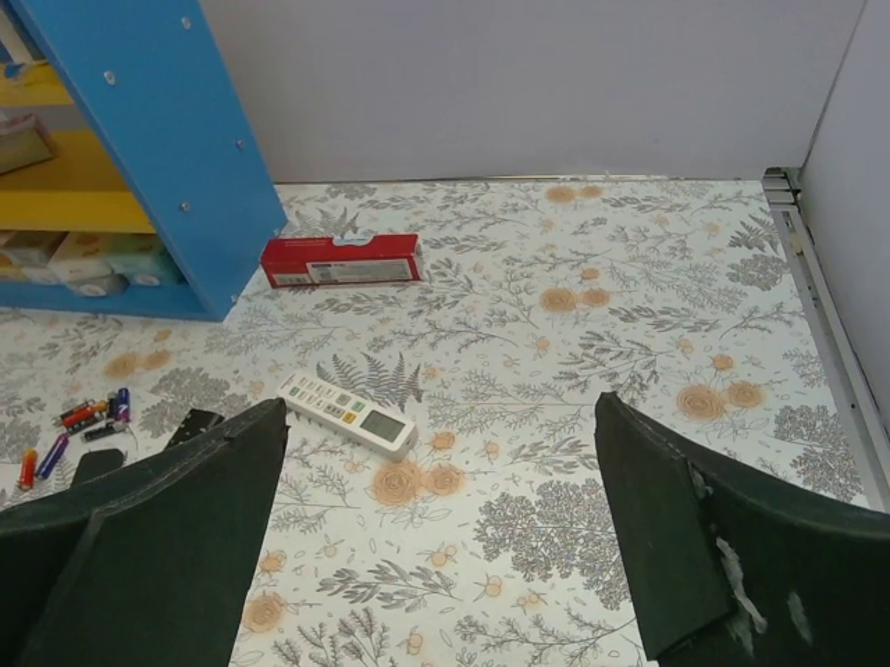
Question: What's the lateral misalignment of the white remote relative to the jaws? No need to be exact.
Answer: The left/right displacement of the white remote relative to the tool tip is 0.06 meters left.

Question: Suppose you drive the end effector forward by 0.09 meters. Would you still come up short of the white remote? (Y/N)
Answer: Y

